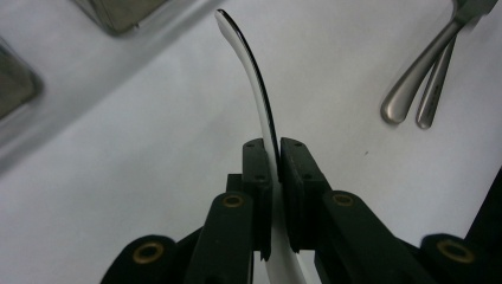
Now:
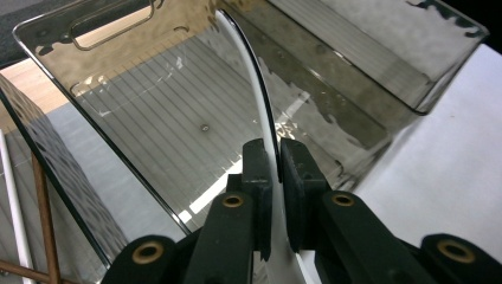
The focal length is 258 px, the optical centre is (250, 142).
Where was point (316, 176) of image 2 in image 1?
on the gripper
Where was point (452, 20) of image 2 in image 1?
out of view
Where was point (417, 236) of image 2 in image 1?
[346, 6]
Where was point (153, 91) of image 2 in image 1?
out of view
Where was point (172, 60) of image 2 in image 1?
out of view
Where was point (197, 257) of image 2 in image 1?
on the gripper
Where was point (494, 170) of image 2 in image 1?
out of view
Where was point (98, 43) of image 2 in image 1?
out of view
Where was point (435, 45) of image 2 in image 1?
out of view
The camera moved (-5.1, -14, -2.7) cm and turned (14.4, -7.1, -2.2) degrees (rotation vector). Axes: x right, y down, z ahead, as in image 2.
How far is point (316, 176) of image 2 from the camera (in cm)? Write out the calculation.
In image 1: it moves with the camera, so can't triangulate
Estimated depth ≈ 7.8 cm
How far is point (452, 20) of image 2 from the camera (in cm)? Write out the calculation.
In image 1: out of view, so can't triangulate
Estimated depth ≈ 27.2 cm
